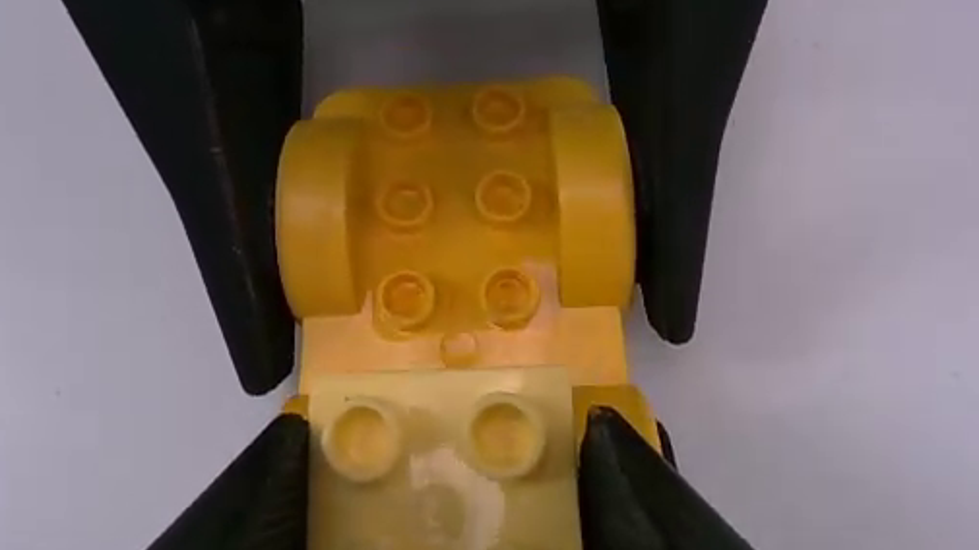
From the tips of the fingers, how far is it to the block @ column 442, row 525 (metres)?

~0.010 m

